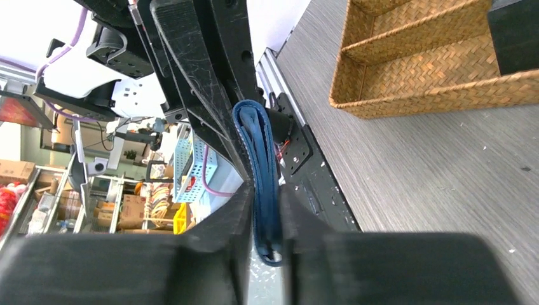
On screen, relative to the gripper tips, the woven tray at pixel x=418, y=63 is higher.
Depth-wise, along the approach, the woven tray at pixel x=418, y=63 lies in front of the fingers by 227 millimetres.
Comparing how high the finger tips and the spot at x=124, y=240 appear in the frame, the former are higher.
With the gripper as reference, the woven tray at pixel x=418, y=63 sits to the right.
